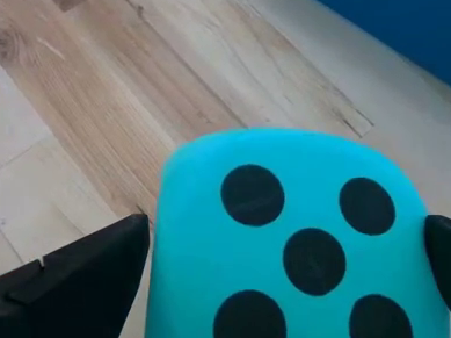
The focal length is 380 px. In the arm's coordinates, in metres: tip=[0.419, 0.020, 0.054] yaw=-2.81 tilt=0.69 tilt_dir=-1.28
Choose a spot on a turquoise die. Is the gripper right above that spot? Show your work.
Turquoise die: at (293, 290)
Going straight down, the gripper lands at: (288, 229)
Offset right in the picture ≈ 0.000 m
Offset up in the picture ≈ -0.017 m
Picture right, in the arm's axes = (cos(yaw), sin(yaw)) = (cos(-2.81), sin(-2.81)) = (-0.946, -0.326)
Picture up, in the arm's axes = (-sin(yaw), cos(yaw)) = (0.326, -0.946)
Move = offset right * picture right + offset up * picture up = 0.000 * (-0.946, -0.326) + (-0.017) * (0.326, -0.946) = (-0.006, 0.016) m
New position = tip + move = (0.419, 0.020) + (-0.006, 0.016) = (0.413, 0.036) m
Length of the move = sqrt((-0.006)^2 + 0.016^2) = 0.017 m
Lined up (within 0.02 m)? 0.017 < 0.02, so yes
